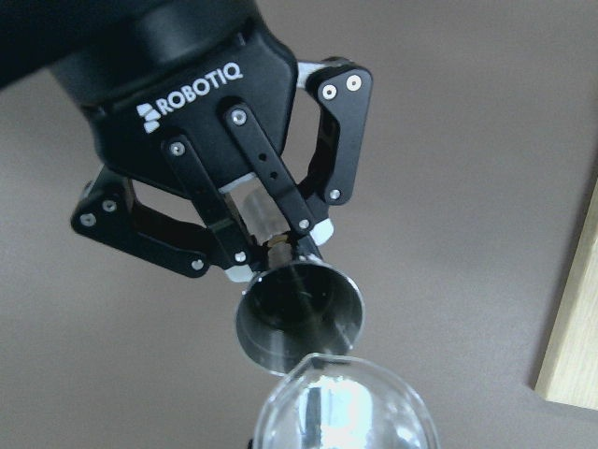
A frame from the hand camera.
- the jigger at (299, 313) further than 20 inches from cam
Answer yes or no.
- No
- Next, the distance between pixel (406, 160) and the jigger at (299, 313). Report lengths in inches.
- 8.9 inches
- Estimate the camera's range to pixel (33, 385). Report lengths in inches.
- 14.2 inches
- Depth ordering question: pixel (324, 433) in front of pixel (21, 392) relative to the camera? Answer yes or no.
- Yes
